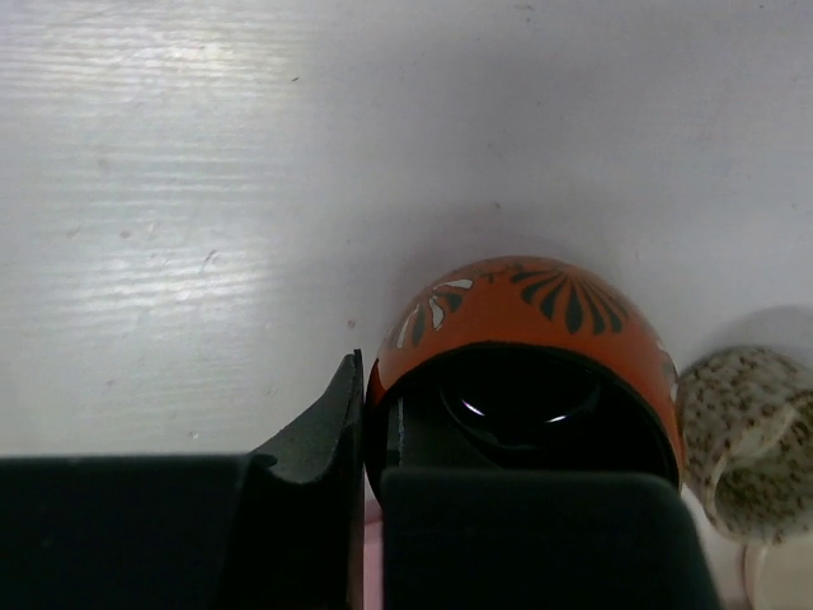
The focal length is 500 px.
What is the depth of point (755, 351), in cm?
19.8
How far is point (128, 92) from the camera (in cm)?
14.1
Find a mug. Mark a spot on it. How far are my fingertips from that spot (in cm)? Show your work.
Where the fingertips would meet: pixel (384, 367), depth ≈ 14.9 cm
Mug: pixel (743, 399), depth ≈ 17.8 cm
Forward = object depth - fingertip depth = 17.8 - 14.9 = 2.9 cm
Right of the fingertips ≈ 12.8 cm
Down from the fingertips ≈ 1.5 cm
Straight-line distance = sqrt(forward^2 + right^2 + down^2) = sqrt(2.9^2 + 12.8^2 + 1.5^2) = 13.2 cm
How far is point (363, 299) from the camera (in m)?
0.174
